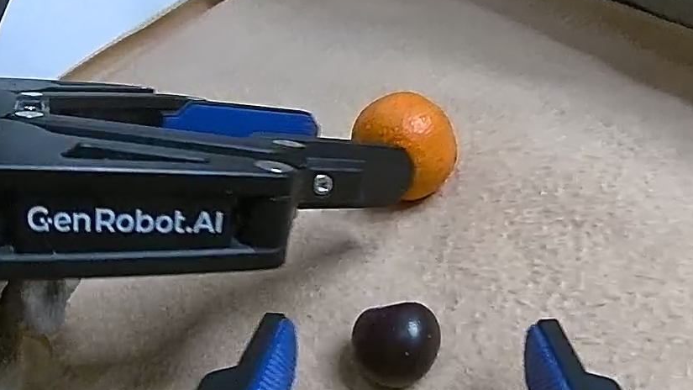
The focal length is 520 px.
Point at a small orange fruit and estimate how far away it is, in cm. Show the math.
Position in the image: (402, 119)
Endpoints: (377, 99), (444, 181)
Size in the image = √((444 − 377)² + (181 − 99)²) = 106 px
Actual size ≈ 3.6 cm
Depth = focal length × actual size ÷ size in the image = 520 × 3.6 ÷ 106 = 17.7 cm
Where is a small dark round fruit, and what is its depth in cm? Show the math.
Position in the image: (393, 339)
Endpoints: (354, 355), (440, 337)
Size in the image = √((440 − 354)² + (355 − 337)²) = 88 px
Actual size ≈ 2.4 cm
Depth = focal length × actual size ÷ size in the image = 520 × 2.4 ÷ 88 = 14.2 cm
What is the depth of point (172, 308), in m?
0.165
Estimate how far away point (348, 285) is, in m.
0.164
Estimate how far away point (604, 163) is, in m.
0.177
